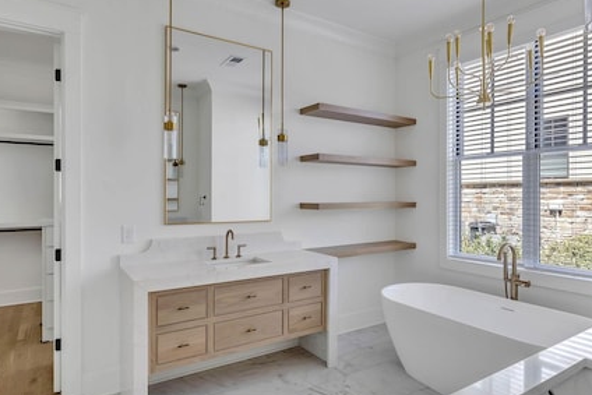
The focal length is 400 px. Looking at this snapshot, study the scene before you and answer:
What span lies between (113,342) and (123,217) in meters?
0.84

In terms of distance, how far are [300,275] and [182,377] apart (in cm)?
111

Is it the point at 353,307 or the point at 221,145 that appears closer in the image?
the point at 221,145

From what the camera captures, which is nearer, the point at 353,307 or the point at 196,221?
the point at 196,221

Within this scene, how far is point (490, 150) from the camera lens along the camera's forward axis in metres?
3.32

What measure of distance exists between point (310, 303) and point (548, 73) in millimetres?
2457

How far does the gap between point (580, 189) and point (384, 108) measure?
193cm

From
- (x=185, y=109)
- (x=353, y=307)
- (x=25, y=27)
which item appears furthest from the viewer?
(x=353, y=307)

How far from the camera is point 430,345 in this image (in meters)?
2.58

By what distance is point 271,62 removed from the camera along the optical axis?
3.37 metres

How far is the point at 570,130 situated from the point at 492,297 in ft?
4.42

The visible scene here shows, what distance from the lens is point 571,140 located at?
277cm

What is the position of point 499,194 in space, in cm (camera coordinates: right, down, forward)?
(169, -2, 326)

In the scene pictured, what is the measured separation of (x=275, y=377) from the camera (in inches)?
114

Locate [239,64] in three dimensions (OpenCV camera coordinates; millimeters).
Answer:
(-441, -1051, 3231)

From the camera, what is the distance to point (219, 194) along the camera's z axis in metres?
3.16

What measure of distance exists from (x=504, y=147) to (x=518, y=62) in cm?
68

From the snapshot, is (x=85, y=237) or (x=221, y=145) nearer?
(x=85, y=237)

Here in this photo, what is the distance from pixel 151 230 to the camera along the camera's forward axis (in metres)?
2.90

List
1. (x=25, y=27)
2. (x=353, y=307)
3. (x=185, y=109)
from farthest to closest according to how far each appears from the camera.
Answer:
(x=353, y=307)
(x=185, y=109)
(x=25, y=27)

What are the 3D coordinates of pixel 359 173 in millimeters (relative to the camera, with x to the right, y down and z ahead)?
(629, -232, 3926)

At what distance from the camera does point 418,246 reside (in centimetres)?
387

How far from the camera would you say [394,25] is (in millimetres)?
3621
